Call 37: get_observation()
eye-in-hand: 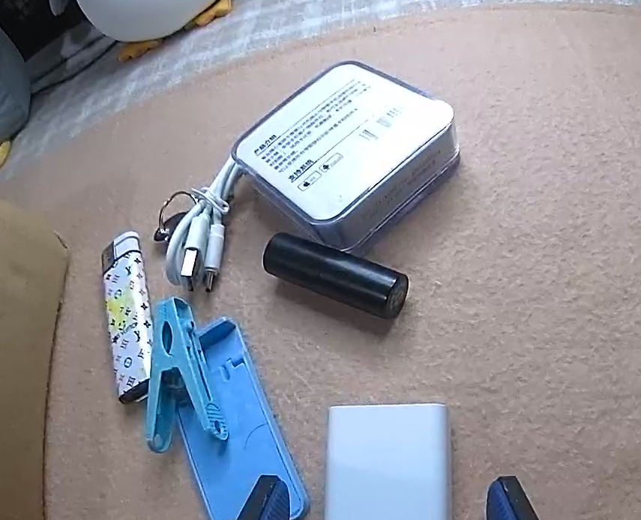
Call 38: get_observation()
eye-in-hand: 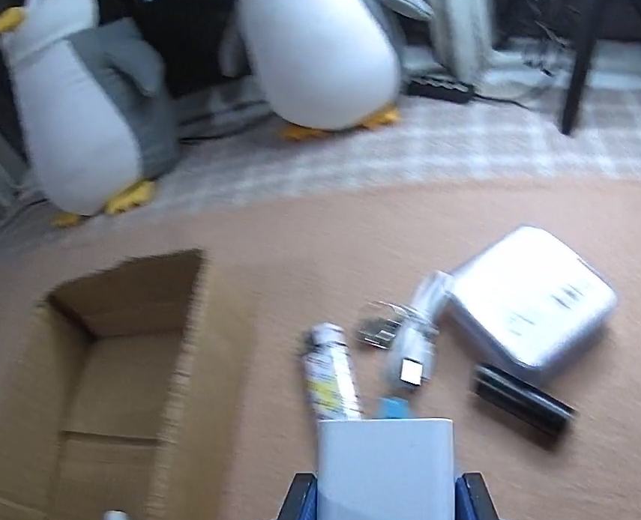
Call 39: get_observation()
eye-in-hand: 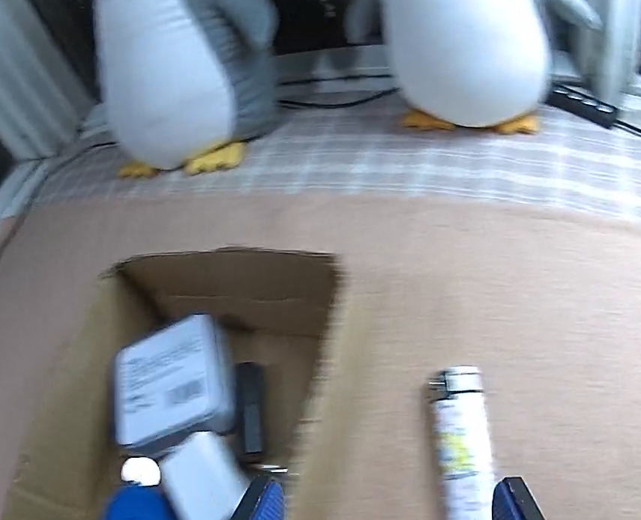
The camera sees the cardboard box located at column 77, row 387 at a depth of 24.4 centimeters.
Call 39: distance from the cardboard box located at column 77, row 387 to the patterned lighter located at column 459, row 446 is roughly 21.8 centimeters
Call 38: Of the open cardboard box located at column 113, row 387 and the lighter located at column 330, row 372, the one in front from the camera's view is the lighter.
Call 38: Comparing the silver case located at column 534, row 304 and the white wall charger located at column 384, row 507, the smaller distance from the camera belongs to the white wall charger.
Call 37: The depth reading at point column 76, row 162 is 29.1 centimeters.
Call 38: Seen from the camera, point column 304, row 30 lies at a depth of 32.8 centimeters.
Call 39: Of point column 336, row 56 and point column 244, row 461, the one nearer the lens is point column 244, row 461.
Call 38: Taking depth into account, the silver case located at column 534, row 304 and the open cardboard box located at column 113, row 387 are 27.2 centimeters apart.
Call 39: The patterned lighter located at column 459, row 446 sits 18.8 centimeters from the camera.
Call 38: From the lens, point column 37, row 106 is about 39.0 centimeters away.
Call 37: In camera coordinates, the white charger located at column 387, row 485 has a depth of 10.9 centimeters.
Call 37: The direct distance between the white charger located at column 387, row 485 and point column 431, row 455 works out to 1.4 centimeters.
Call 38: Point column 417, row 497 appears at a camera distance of 9.5 centimeters.
